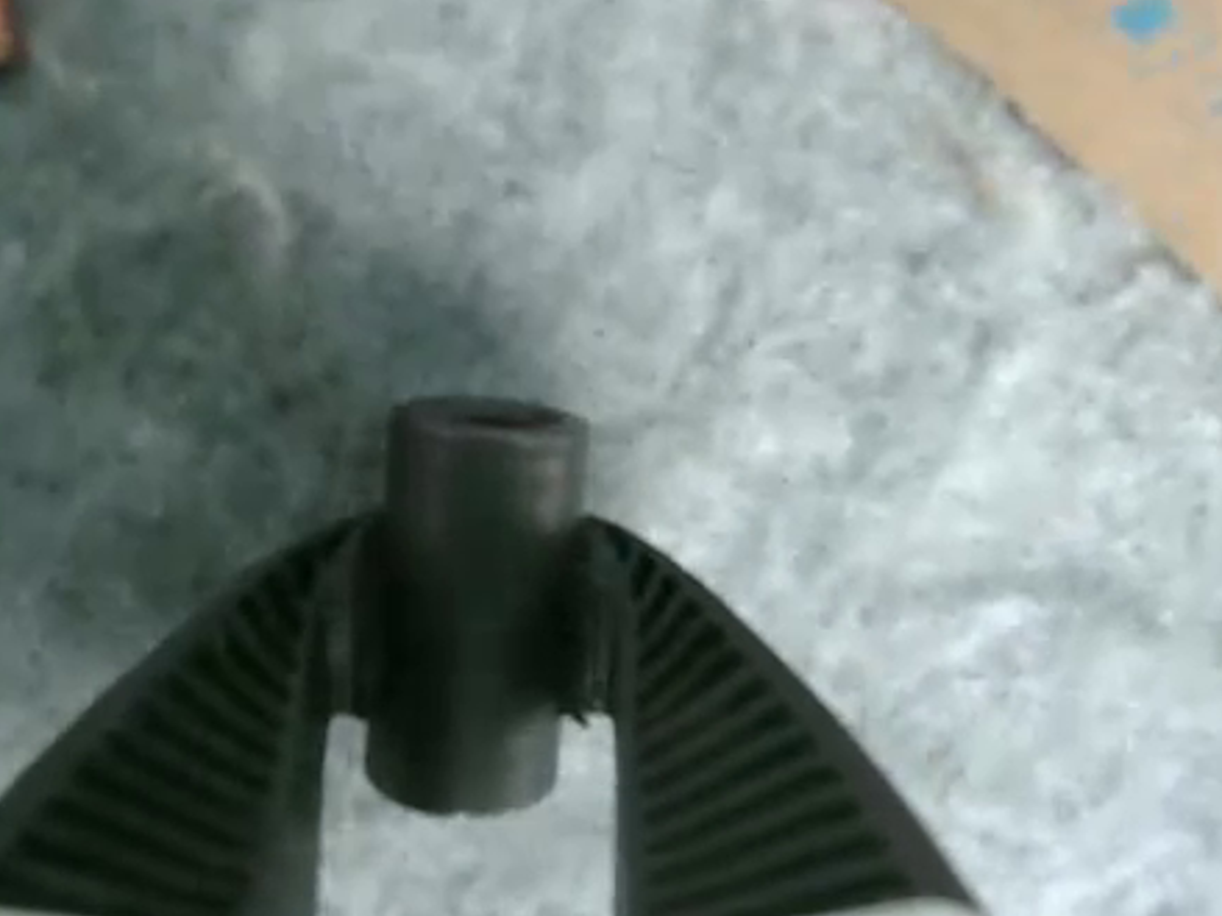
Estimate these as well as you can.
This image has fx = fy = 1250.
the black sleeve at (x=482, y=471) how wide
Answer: 0.8in.
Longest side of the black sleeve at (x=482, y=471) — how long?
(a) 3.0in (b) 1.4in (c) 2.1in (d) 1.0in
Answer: b
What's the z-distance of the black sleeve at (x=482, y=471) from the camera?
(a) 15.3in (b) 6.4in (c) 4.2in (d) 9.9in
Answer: c
